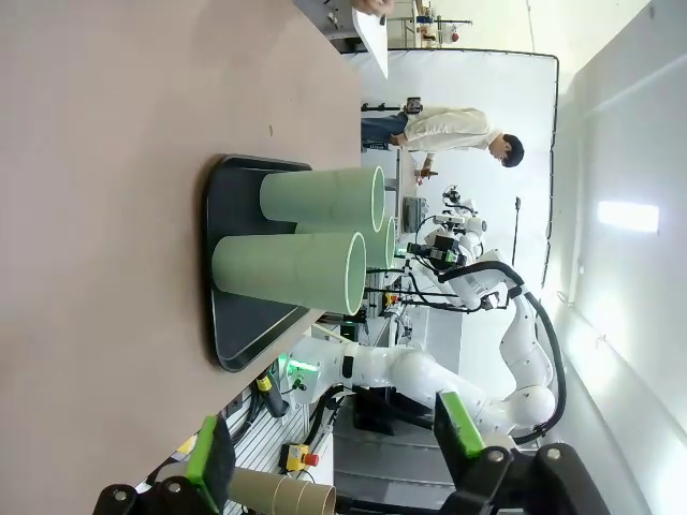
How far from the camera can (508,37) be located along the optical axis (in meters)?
3.596

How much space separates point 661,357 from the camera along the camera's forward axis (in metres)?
2.173

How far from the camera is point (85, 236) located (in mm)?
234

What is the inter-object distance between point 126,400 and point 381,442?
3595 millimetres

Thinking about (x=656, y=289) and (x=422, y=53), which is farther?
(x=422, y=53)

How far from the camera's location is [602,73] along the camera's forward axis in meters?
3.054

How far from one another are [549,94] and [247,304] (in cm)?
359.4

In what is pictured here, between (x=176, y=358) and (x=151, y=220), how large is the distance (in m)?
0.138

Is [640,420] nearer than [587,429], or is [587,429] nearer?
[640,420]

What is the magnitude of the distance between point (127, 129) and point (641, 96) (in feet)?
12.654

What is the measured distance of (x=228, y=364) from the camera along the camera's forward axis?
17.19 inches

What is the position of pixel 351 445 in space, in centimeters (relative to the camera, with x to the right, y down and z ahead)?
(15.1, 170.7, 343.4)

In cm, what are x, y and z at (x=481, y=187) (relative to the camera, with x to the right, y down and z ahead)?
(129.3, -69.8, 325.1)

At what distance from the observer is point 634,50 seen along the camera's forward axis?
2.401m

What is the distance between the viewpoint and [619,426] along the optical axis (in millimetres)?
2542

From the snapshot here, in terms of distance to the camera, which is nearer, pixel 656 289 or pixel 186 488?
pixel 186 488

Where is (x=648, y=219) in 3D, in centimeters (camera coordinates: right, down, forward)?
(260.8, -38.8, 248.8)

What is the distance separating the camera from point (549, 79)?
2.932m

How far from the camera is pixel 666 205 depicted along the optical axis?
2.246 meters

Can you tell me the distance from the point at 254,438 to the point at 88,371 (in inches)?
28.06

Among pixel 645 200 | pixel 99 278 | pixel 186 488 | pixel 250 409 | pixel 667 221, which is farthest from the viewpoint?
pixel 645 200

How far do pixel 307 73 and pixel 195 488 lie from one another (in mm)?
699

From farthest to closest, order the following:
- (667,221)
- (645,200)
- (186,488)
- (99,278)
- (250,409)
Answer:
(645,200), (667,221), (250,409), (99,278), (186,488)
